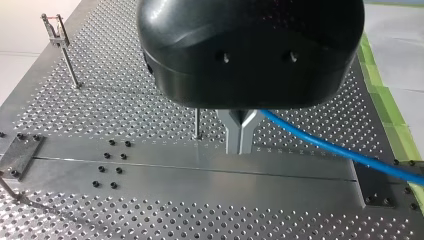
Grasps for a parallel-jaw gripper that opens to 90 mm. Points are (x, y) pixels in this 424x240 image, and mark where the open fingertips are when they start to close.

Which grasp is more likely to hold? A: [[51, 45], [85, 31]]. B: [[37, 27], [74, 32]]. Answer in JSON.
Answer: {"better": "B", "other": "misses"}

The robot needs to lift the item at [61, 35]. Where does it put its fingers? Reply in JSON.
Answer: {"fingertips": [[40, 33], [70, 26]]}

